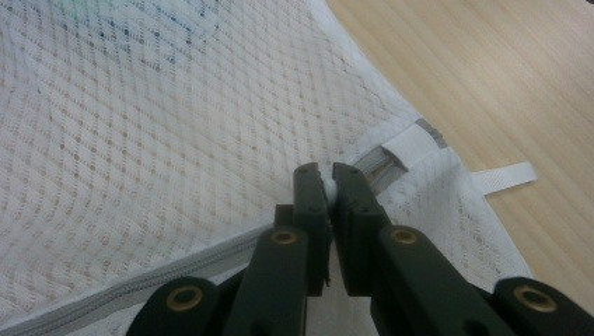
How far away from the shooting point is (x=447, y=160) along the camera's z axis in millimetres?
142

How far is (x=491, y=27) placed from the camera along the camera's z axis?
176 mm

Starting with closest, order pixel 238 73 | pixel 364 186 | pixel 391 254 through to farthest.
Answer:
1. pixel 391 254
2. pixel 364 186
3. pixel 238 73

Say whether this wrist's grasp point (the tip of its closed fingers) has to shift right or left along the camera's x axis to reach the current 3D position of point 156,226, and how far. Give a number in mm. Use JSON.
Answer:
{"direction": "left", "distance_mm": 60}

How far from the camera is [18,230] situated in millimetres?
117

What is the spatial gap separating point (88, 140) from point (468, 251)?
16.1 centimetres

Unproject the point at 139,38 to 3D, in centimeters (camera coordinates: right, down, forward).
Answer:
(-7.4, -6.1, 14.2)

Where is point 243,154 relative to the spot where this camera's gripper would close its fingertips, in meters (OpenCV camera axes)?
(-0.033, -0.012, 0.024)

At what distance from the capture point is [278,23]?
0.523 ft

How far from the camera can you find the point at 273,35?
15.7 centimetres

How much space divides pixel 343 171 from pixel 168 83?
96 millimetres

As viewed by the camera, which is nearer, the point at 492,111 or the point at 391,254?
the point at 391,254

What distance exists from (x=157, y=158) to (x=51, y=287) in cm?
5.8

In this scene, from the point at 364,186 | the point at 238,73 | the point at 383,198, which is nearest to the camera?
the point at 364,186

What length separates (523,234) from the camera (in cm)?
13.6

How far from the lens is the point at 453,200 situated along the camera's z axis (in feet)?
0.412

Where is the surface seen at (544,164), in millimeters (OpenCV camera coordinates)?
(123, -2, 150)

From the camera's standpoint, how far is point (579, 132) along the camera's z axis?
158 millimetres

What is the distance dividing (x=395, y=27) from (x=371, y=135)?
0.071 meters

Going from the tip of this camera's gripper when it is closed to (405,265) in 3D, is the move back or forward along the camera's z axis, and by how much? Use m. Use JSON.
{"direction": "back", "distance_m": 0.052}

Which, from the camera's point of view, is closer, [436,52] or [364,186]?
[364,186]

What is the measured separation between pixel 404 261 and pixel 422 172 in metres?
0.074

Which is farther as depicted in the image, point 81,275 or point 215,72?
point 215,72

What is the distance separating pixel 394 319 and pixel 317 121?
99 millimetres

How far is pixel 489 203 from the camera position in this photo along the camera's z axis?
0.140 metres

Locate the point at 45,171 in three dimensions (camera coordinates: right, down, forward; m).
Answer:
(-0.103, 0.002, 0.123)

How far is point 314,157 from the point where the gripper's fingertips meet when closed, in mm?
24
